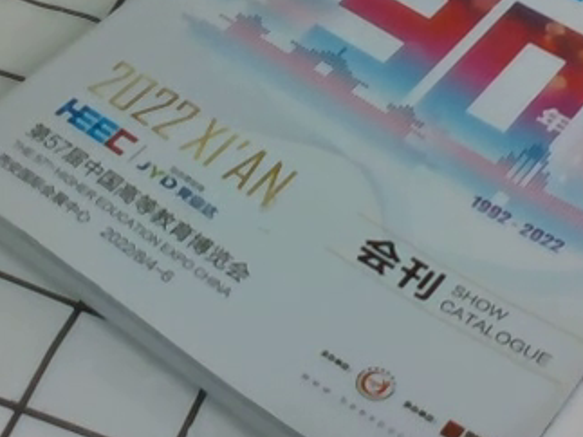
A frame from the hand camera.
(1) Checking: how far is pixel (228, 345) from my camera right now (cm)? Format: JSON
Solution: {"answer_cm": 33.4}
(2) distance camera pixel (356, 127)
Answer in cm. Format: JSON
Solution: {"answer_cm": 39.3}
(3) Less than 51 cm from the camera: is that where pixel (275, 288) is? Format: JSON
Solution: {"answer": true}
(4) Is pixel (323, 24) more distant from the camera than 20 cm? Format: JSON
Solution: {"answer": true}
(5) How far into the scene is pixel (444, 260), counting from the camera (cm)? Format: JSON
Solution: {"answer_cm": 36.2}
